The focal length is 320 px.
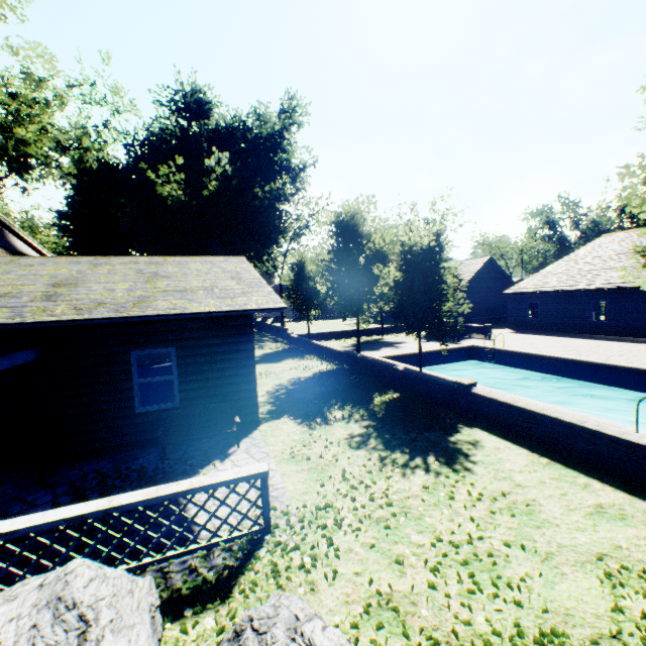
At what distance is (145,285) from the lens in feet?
29.7

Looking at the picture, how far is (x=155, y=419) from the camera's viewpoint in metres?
8.48

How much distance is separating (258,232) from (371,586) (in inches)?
1630

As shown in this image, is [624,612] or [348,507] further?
[348,507]

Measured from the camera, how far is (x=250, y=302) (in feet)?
26.6

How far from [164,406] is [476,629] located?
782 centimetres

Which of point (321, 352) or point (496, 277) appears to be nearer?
point (321, 352)

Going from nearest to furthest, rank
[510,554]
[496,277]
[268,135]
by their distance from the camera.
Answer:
1. [510,554]
2. [496,277]
3. [268,135]

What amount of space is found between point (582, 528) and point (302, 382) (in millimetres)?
10842

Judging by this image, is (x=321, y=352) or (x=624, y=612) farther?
(x=321, y=352)

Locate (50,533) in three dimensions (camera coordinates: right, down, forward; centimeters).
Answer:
(-449, 347, 533)

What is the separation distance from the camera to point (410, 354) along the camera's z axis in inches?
806

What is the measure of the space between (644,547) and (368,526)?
12.3 feet

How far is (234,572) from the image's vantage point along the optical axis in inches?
171

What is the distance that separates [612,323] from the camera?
22938mm

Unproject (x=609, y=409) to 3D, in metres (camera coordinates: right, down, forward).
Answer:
(12.76, 3.85, 14.40)

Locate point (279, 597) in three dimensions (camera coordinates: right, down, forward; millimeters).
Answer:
(-500, 3124, 3682)

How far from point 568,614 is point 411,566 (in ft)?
5.59

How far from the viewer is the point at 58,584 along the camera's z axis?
101 inches

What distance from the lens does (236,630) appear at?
3.27 m

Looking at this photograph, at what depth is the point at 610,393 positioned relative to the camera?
48.7 feet

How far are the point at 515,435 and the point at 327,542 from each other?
5791 mm

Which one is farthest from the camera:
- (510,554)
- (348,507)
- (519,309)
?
(519,309)
